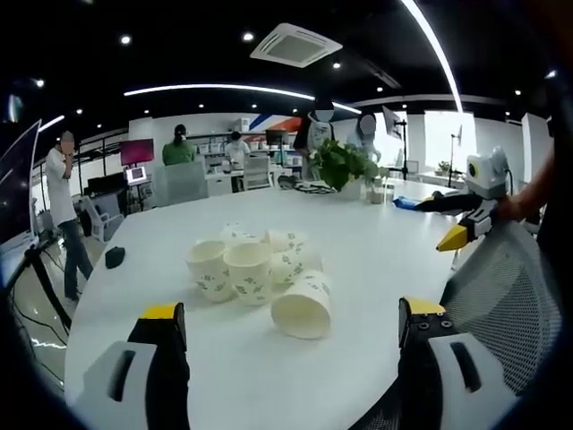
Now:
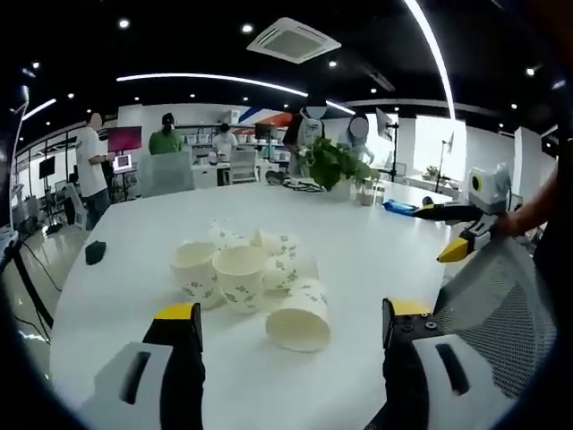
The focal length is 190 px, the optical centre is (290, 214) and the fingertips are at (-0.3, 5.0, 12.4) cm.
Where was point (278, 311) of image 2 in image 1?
[280, 298]
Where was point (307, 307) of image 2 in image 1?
[307, 294]
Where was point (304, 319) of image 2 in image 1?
[306, 306]
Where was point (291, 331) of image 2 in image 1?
[294, 319]
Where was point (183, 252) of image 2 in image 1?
[197, 250]
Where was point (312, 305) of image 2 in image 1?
[313, 292]
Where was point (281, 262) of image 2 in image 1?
[287, 256]
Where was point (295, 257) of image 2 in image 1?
[301, 252]
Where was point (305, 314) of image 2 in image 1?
[305, 301]
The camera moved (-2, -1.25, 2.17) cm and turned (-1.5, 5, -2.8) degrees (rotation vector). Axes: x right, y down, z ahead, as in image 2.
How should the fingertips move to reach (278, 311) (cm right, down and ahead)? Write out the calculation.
In image 1: (280, 298)
Lens distortion: too large to triangulate
Estimated depth ≈ 18.0 cm
Right of the camera ≈ -1.2 cm
Down from the camera ≈ 10.1 cm
Offset = (right, down, depth) - fingertips = (-1.2, 10.1, 18.0) - (-0.3, 5.0, 12.4) = (-0.9, 5.1, 5.6) cm
Would closing now pinch that exact spot? no
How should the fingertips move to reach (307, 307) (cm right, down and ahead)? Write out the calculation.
In image 1: (307, 294)
Lens distortion: too large to triangulate
Estimated depth ≈ 18.0 cm
Right of the camera ≈ 1.8 cm
Down from the camera ≈ 9.6 cm
Offset = (right, down, depth) - fingertips = (1.8, 9.6, 18.0) - (-0.3, 5.0, 12.4) = (2.1, 4.6, 5.6) cm
Would closing now pinch that exact spot? no
